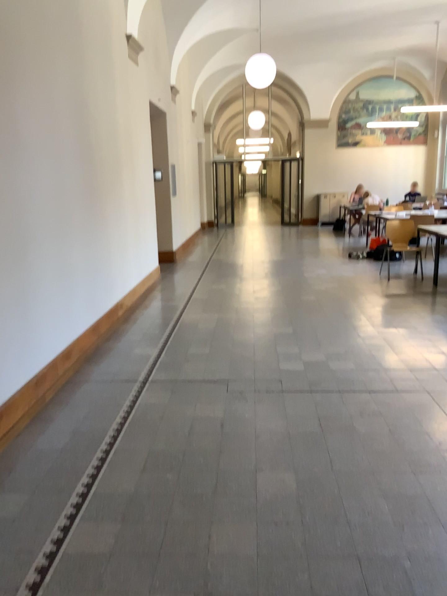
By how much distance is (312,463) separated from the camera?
8.71ft

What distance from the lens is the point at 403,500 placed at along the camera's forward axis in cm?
233

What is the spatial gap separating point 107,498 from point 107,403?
110cm

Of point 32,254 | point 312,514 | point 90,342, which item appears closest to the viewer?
point 312,514

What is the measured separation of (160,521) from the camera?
223cm

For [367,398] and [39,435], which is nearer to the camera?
[39,435]

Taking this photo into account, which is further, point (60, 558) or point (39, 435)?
point (39, 435)

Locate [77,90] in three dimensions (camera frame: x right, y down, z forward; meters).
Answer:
(-1.26, -1.74, 4.32)

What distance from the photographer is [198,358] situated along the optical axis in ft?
14.1

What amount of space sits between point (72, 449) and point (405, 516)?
1790mm

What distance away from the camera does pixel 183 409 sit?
3332mm

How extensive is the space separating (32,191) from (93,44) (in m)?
2.15

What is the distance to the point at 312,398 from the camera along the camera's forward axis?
3.45 metres

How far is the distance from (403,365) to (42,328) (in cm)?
278

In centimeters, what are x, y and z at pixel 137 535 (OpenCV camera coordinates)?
(-37, 105, 214)

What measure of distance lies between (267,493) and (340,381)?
1.48m

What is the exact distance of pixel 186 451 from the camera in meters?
2.81

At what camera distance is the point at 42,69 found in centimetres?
358

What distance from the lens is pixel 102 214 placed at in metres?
4.97

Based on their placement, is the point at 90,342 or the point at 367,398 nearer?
the point at 367,398

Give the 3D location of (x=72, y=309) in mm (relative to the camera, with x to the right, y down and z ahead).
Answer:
(-1237, 150, 4102)

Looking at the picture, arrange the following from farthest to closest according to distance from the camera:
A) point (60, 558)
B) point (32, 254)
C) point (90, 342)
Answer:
point (90, 342) → point (32, 254) → point (60, 558)

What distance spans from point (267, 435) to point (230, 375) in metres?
1.00
